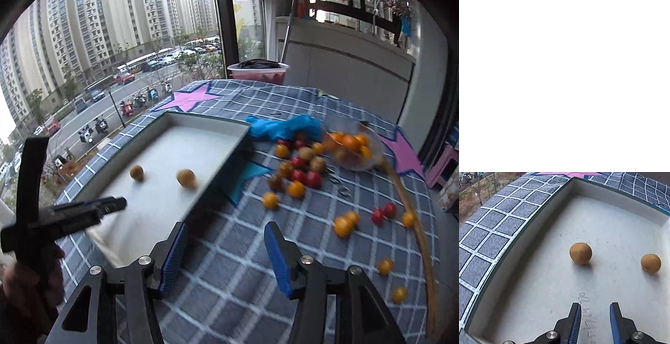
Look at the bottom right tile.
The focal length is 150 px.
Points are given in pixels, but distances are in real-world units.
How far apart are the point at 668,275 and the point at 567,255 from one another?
146 mm

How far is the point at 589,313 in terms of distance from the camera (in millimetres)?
136

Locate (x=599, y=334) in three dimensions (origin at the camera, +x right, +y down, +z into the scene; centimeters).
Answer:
(3.1, 7.3, 12.3)

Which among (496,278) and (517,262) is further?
(517,262)

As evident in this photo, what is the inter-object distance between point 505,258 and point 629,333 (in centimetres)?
12.3

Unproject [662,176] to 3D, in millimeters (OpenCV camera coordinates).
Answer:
(893, -836, 1042)

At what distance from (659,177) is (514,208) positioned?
58.16 inches

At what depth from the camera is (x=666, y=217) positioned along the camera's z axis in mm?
223

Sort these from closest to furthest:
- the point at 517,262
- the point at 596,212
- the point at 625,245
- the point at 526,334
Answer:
the point at 526,334 < the point at 517,262 < the point at 625,245 < the point at 596,212

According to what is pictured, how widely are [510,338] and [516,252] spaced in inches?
3.41

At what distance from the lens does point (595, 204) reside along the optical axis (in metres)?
0.255

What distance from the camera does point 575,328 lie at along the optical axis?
3.42 inches

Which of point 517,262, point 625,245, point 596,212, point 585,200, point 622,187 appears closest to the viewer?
point 517,262

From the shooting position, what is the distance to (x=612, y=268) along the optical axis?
17.0 cm

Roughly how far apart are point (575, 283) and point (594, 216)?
0.416 ft

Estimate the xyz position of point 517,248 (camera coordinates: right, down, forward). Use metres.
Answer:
(-0.052, -0.011, 0.155)

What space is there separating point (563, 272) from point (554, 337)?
0.091 m

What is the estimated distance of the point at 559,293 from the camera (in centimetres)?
14.8

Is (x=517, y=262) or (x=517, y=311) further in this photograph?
(x=517, y=262)

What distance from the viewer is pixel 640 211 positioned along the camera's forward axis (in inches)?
9.58

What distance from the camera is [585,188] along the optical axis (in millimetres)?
259

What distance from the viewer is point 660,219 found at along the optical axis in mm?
234

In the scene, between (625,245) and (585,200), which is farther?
(585,200)
